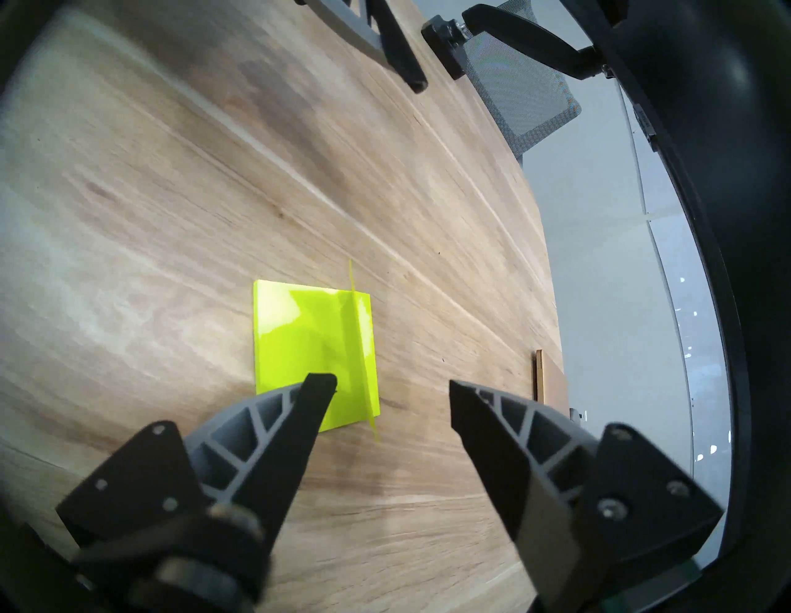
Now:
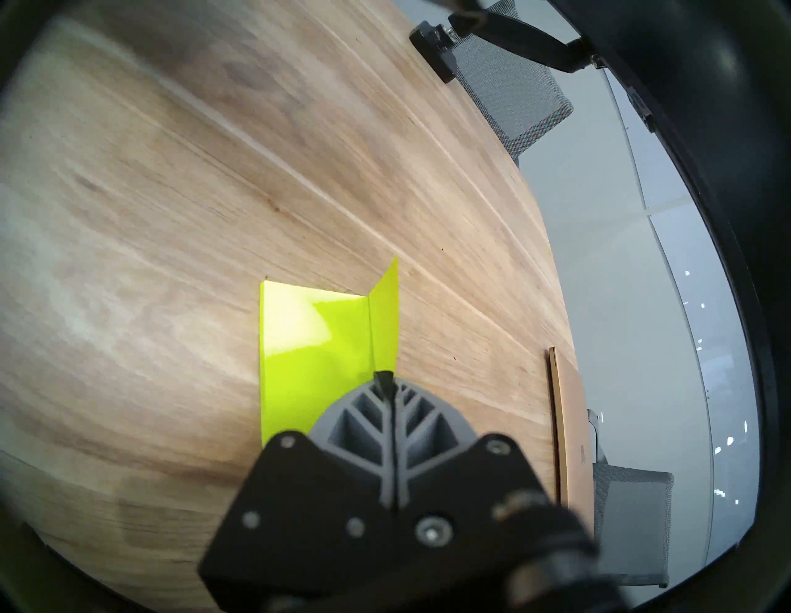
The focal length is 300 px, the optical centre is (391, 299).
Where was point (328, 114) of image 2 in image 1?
[334, 115]
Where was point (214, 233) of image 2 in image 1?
[221, 240]
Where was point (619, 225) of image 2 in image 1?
[618, 228]
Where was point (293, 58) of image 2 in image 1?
[303, 56]
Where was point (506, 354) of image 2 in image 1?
[493, 356]
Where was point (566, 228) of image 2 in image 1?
[565, 226]
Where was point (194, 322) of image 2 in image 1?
[201, 326]
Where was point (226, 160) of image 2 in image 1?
[234, 166]
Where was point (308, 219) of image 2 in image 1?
[310, 225]
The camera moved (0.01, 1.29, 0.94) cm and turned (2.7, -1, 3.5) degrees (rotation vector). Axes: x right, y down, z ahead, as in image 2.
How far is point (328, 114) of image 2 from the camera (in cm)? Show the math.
Same point in image 1: (334, 115)
Lens distortion: too large to triangulate
Depth: about 21.2 cm
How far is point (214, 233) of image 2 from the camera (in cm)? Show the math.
Same point in image 1: (221, 240)
Lens distortion: small
Corrected for the turn = (221, 240) rotated by (-2.7, 1, -3.5) degrees = (226, 265)
Disparity in y = 265 - 233 = 32 px
Pixels from centre = 265 - 299 = -34 px
Depth = (focal length * move down - pixels from centre * move ahead) / disparity = (300 * 1.29 - (-34) * 0.94) / 32 = (387 - (-31.96)) / 32 = 418.96 / 32 = 13.1 cm
